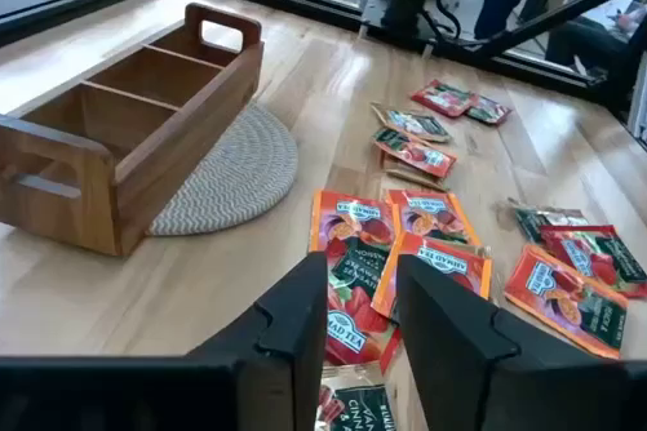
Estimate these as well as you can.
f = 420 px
<question>Give the horizontal offset in the image from the fingertips to the red tea sachet at pixel <589, 245>. (Unit: inches)</question>
<answer>right by 7.5</answer>
<question>According to the camera on the gripper, do we move up or down to point at the dark green label at pixel <603, 314>?</question>
<answer>down</answer>
<question>Tell me whether the dark green label at pixel <603, 314> is left or right of the end effector.</question>
<answer>right</answer>
<question>How far is the dark green label at pixel <603, 314> beyond where the jaws currently end, along the gripper axis in inches?</question>
<answer>5.2</answer>
<question>Distance from the jaw tips to the red tea sachet at pixel <589, 245> along the approach axis in inches?</question>
<answer>7.7</answer>
